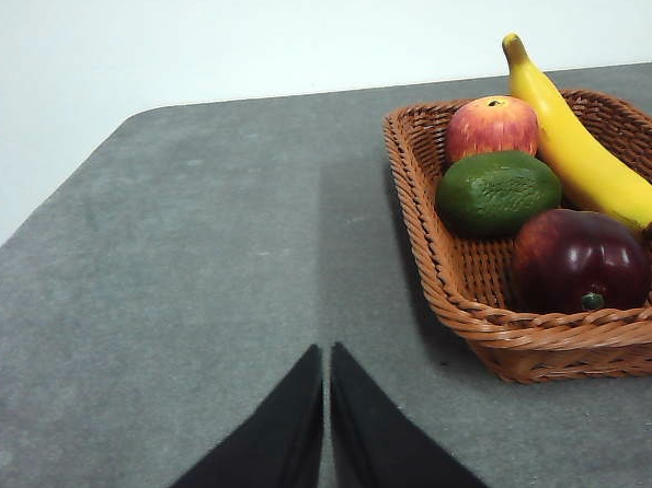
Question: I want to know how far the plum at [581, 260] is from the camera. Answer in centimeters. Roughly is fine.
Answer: 25cm.

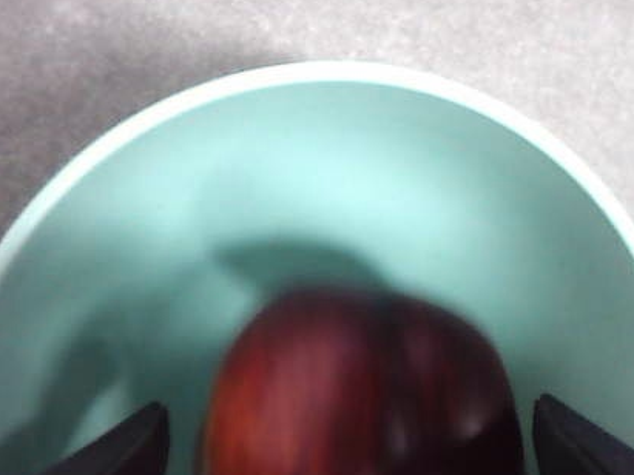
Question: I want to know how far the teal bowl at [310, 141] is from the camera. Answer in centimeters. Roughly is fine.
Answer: 14cm.

